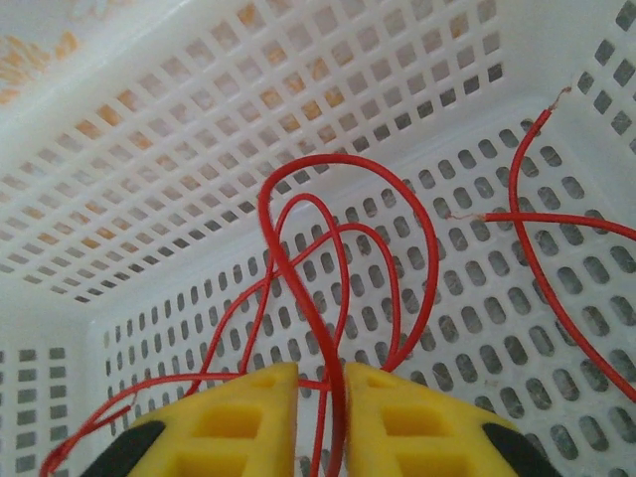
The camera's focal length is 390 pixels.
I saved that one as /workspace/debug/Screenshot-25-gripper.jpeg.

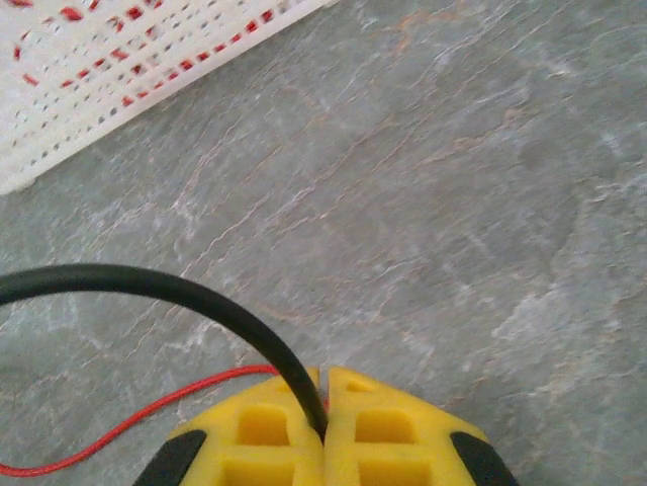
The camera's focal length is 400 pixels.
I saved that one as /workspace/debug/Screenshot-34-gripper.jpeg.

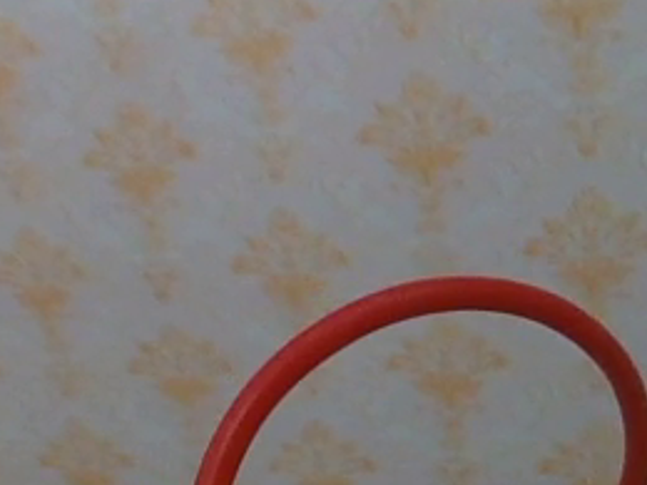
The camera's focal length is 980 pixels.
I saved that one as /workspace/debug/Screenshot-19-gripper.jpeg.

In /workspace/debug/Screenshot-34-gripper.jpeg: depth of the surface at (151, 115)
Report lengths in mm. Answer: 247 millimetres
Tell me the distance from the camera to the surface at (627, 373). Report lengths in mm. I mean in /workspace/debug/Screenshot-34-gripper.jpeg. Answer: 119 millimetres
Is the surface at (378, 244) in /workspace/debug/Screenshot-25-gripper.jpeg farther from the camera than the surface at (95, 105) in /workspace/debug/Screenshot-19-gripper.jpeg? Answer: no
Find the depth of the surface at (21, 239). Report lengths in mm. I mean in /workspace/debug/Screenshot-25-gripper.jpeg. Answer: 179 millimetres
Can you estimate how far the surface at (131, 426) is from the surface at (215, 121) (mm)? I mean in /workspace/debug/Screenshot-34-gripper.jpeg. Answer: 160 millimetres
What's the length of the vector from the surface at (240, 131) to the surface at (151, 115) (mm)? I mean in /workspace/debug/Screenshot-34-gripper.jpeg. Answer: 73 millimetres
